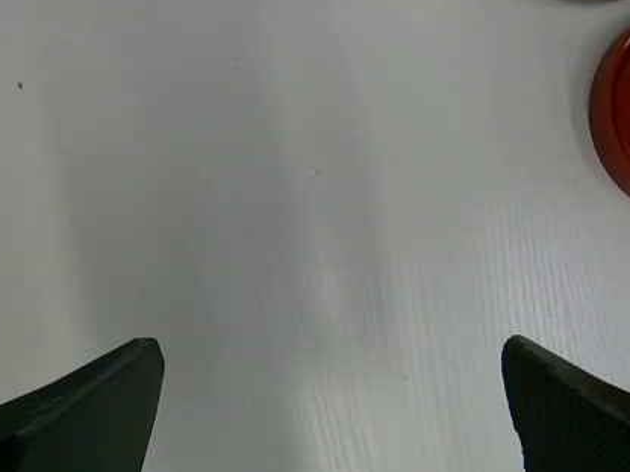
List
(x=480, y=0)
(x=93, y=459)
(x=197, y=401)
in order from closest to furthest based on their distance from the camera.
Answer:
(x=93, y=459) < (x=197, y=401) < (x=480, y=0)

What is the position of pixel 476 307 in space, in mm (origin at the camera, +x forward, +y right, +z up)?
(301, 83, -37)

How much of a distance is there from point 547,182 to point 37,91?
0.853 feet

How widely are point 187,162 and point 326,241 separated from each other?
79 millimetres

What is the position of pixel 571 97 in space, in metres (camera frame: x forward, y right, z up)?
(0.312, 0.135, 0.072)

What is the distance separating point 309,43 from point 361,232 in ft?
0.323

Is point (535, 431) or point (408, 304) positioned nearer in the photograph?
point (535, 431)

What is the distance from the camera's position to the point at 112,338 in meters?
0.287

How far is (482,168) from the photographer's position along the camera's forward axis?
30.6 cm

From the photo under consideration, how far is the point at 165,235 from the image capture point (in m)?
0.292

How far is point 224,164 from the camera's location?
29.7 centimetres

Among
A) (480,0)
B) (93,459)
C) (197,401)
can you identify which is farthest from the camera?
(480,0)

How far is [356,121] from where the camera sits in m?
0.303

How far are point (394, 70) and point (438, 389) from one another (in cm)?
16.4

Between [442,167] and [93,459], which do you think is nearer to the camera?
[93,459]

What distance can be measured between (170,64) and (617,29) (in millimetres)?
233

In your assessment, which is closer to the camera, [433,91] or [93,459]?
[93,459]

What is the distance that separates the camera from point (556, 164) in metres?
0.310

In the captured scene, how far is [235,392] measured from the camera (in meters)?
0.290

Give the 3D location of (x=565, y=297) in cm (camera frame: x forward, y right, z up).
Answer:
(30.5, 13.1, -3.2)

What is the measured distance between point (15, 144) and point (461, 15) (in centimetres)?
23.2

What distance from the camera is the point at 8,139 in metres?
0.290

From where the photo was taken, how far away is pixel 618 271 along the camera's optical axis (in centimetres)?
30.8
